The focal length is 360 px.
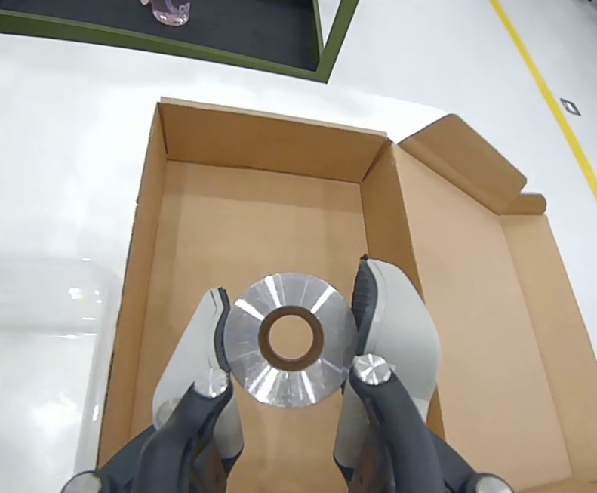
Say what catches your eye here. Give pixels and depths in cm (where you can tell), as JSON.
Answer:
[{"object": "green-framed cart", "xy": [135, 21]}, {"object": "silver metal disc", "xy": [255, 378], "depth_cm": 10.6}]

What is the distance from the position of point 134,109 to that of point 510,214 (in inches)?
18.00

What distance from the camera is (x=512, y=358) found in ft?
1.058

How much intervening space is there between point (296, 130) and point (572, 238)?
1.537 meters

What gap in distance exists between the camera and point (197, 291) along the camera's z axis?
1.012 ft

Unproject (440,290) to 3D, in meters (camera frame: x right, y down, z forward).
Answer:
(0.116, 0.036, 0.292)

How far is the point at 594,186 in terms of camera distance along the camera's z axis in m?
1.649

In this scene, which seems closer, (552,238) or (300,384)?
(300,384)

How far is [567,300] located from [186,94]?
0.496m

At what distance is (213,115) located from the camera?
0.328 meters

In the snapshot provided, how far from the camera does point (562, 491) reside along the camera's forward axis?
0.848 ft

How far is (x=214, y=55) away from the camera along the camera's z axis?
69.7 centimetres

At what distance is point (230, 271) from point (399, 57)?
171.3 cm

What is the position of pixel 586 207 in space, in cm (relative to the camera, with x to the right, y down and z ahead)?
(127.0, -18.1, 154.4)

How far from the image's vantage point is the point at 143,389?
26.0 centimetres

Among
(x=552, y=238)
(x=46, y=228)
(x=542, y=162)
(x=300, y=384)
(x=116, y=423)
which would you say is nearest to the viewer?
(x=300, y=384)

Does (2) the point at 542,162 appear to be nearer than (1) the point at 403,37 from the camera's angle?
Yes

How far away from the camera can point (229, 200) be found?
360 mm
